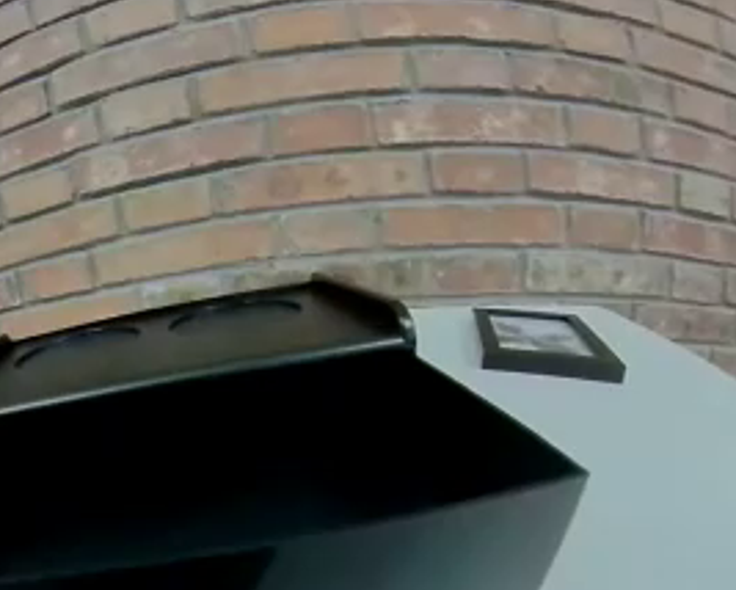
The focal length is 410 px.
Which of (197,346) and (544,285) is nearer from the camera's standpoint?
(197,346)

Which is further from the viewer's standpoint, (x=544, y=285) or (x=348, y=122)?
(x=544, y=285)

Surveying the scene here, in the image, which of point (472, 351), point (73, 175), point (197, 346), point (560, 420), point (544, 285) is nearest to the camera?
point (197, 346)

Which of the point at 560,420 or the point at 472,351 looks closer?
the point at 560,420

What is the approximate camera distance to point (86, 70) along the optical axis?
0.435 m

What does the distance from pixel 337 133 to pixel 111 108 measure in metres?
0.262

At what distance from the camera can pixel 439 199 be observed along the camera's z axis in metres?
0.538

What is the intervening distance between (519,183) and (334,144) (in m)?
0.219

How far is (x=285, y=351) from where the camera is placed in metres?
0.182

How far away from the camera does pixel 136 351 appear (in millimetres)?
184

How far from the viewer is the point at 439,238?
546 millimetres

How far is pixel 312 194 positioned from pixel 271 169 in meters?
0.054

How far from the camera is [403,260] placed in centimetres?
54.3

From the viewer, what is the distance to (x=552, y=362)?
347 millimetres

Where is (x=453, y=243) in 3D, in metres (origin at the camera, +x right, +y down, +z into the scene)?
(0.101, -0.061, 0.550)

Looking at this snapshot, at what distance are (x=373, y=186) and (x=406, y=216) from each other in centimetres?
5.1

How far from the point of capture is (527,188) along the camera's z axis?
0.554 meters

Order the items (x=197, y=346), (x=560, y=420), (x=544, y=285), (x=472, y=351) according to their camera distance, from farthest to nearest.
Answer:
1. (x=544, y=285)
2. (x=472, y=351)
3. (x=560, y=420)
4. (x=197, y=346)

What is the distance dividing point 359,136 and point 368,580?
482 mm

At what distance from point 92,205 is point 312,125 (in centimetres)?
27.8

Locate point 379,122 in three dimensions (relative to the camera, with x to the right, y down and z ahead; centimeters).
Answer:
(2.0, -19.3, 51.2)

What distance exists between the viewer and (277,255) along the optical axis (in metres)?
0.514

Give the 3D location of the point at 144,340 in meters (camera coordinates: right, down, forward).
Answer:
(-0.115, 0.019, 0.201)
